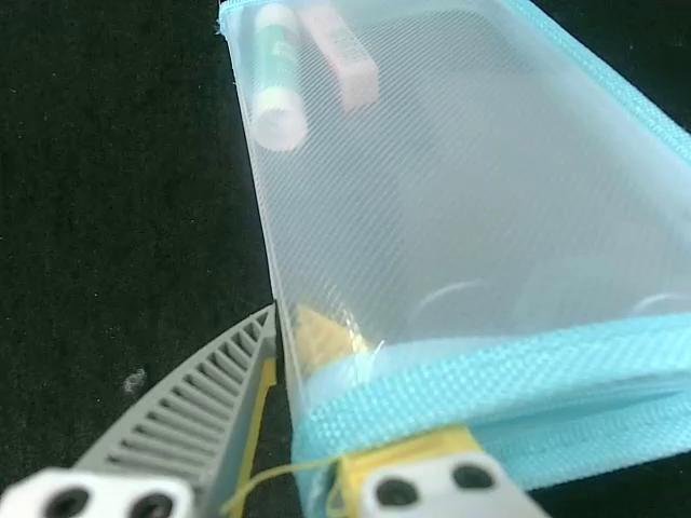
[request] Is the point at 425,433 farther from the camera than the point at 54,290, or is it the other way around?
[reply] The point at 54,290 is further.
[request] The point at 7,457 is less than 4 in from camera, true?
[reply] No
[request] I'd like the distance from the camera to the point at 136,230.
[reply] Close to 11 in.
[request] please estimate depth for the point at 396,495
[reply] 3 in.
